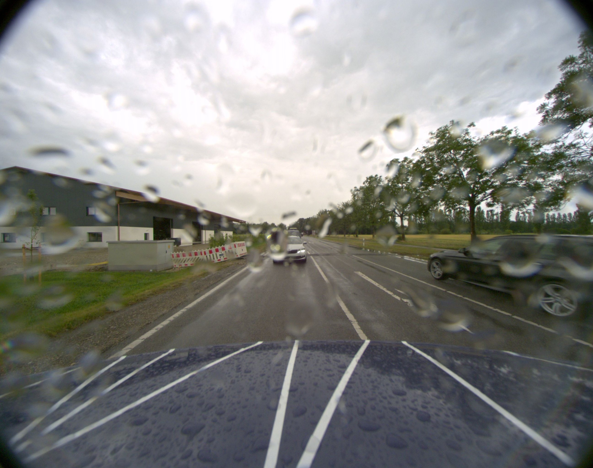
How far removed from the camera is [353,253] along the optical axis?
16.4 metres

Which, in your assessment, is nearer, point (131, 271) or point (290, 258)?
point (290, 258)

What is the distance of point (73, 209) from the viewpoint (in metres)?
27.4

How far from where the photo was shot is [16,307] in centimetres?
649

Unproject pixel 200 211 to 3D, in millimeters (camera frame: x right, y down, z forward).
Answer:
(-22575, -5765, 48536)

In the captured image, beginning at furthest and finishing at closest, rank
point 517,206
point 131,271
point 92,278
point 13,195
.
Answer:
1. point 13,195
2. point 517,206
3. point 131,271
4. point 92,278

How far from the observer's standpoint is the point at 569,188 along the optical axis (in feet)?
41.2

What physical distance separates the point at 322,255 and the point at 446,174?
18911 mm

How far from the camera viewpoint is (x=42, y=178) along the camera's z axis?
1075 inches

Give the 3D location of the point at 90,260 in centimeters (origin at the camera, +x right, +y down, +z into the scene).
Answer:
(-1756, 203, 1762)

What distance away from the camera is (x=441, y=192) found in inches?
804

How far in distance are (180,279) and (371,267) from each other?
8428 mm

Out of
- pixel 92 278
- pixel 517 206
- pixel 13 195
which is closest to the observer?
pixel 92 278

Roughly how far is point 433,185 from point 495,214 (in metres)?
6.33

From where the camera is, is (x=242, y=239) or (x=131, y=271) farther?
(x=242, y=239)

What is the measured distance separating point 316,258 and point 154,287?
337 inches

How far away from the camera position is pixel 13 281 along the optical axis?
9.45 metres

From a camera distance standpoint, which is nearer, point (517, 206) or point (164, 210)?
point (517, 206)

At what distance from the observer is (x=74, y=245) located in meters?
27.5

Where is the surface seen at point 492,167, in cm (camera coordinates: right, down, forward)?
(1449, -511, 1548)

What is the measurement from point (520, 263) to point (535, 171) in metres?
13.2

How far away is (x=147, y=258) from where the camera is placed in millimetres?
13558

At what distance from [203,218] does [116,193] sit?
27.1 metres
